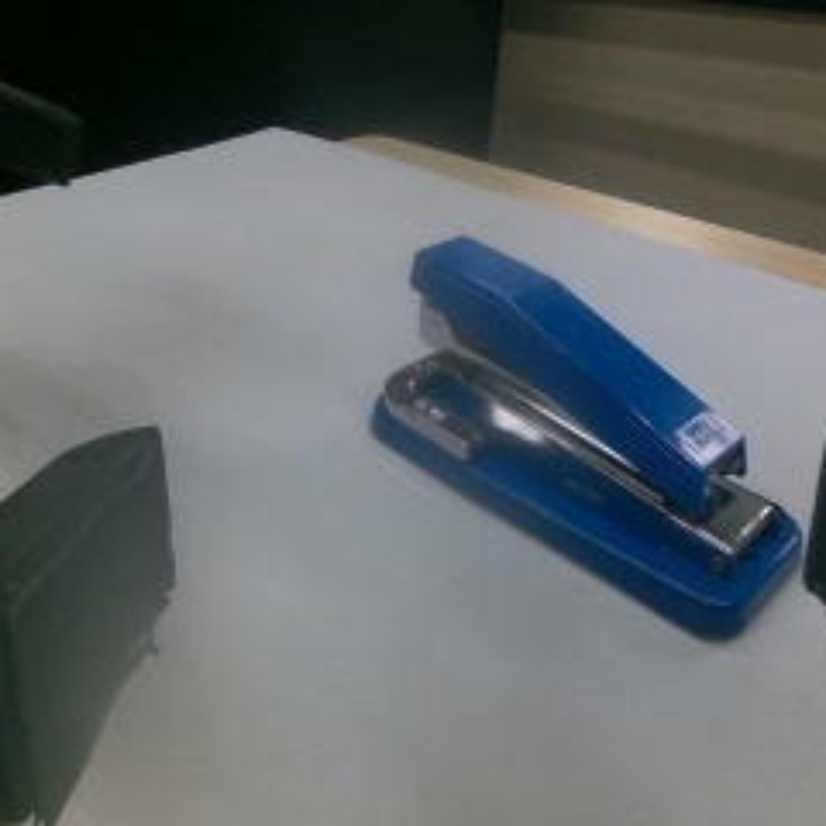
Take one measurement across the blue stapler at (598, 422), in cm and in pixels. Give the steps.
Physical size ≈ 5.7 cm
Opposite edges: (530, 528), (642, 354)
Size in the image = sqrt((642 - 530)^2 + (528 - 354)^2) = 207 px
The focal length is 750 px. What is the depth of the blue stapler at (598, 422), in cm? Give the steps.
Distance = focal length * physical size / size in the image = 750 * 5.7 / 207 = 20.7 cm
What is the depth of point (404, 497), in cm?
22.8
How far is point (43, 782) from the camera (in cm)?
6.4
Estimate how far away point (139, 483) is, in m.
0.084
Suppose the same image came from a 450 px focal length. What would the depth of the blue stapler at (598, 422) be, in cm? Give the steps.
Distance = focal length * physical size / size in the image = 450 * 5.7 / 207 = 12.4 cm
